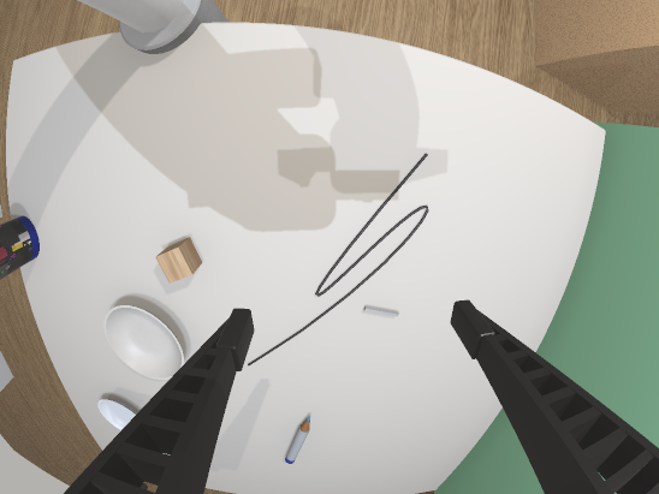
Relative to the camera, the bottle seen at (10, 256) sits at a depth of 0.207 meters.
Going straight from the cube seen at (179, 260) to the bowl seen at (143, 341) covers 0.159 meters.
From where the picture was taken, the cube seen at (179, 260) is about 0.251 meters away.
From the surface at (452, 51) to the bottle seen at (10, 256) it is 1.204 meters.
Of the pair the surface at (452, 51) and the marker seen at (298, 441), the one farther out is the surface at (452, 51).
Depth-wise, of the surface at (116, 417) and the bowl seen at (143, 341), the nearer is the bowl seen at (143, 341).
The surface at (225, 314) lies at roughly 0.307 meters from the camera.
